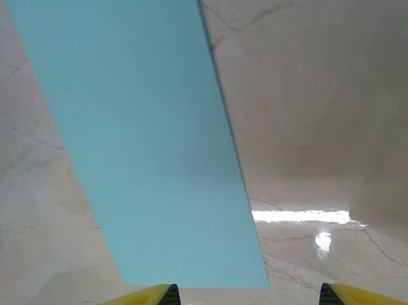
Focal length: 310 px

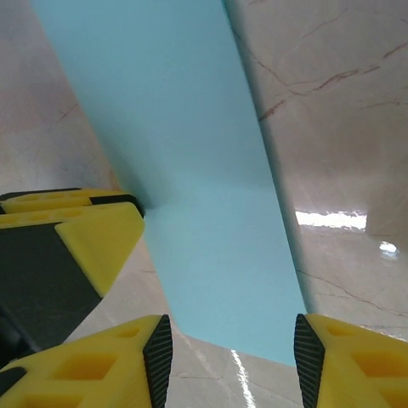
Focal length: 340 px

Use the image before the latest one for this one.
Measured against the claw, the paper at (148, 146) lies left.
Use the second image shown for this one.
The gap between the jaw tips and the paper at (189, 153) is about 72 millimetres.
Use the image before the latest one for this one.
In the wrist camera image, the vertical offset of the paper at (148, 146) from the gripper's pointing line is 25 millimetres up.
